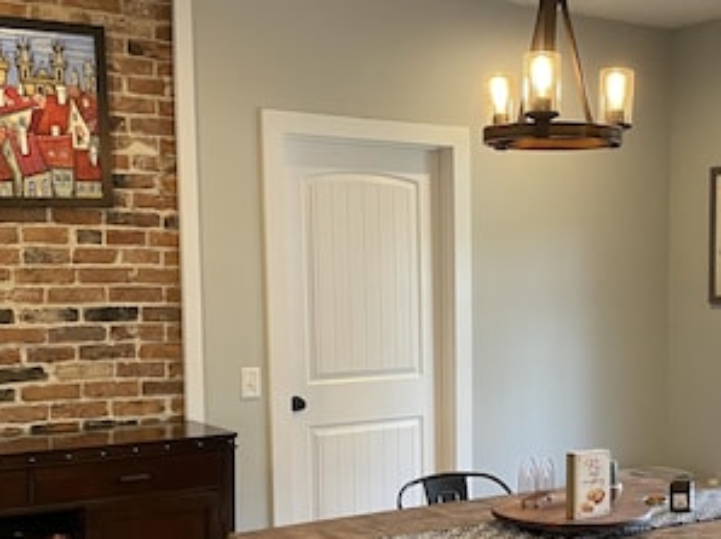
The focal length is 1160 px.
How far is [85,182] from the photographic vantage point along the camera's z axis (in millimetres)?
4451

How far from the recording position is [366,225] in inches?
200

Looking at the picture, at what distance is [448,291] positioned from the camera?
5.25m

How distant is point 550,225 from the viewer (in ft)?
18.1

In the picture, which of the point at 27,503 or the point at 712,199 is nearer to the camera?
the point at 27,503

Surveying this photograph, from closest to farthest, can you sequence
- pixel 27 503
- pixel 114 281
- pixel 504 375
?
pixel 27 503 → pixel 114 281 → pixel 504 375

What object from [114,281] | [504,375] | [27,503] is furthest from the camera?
[504,375]

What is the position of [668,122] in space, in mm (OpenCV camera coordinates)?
(1573, -754, 5906)

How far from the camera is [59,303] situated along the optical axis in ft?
14.5

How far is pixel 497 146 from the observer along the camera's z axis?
3048mm

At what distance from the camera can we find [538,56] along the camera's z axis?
2818 mm

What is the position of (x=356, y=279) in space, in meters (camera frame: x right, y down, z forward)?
(-0.01, 0.04, 5.05)

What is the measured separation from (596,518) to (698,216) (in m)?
3.07

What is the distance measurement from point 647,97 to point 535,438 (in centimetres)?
182

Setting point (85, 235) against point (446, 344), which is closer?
point (85, 235)

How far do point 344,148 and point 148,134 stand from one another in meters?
0.85

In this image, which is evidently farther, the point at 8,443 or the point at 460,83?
the point at 460,83

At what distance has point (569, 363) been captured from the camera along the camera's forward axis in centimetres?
559

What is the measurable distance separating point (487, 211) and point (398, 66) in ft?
2.49

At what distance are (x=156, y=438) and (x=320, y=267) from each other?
1193 millimetres

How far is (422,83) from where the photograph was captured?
5162 millimetres

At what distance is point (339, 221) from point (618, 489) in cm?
204

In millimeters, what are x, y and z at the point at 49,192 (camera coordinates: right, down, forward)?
(-1106, -268, 4385)
